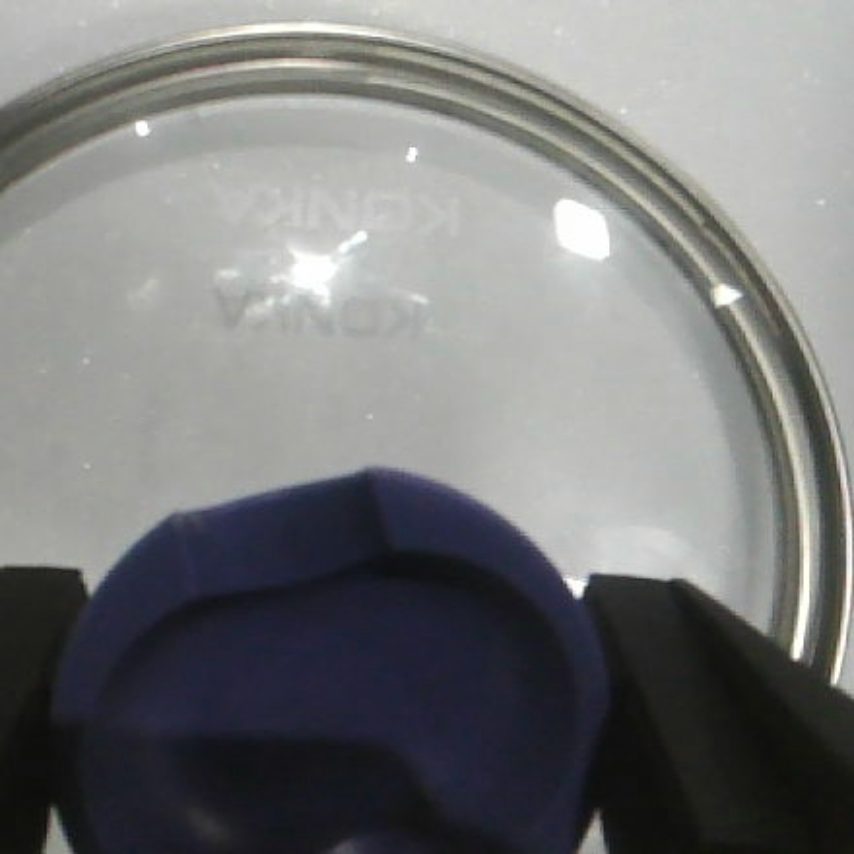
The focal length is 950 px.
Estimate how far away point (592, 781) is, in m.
0.103
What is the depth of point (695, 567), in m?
0.164
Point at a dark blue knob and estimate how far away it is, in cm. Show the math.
Location: (332, 688)
Opposite edges: (55, 700), (606, 700)
Size in pixels = 606 - 55 = 551 px
Real size ≈ 5.6 cm
Depth = focal length · real size / size in pixels = 950 · 5.6 / 551 = 9.7 cm
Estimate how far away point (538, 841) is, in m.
0.104
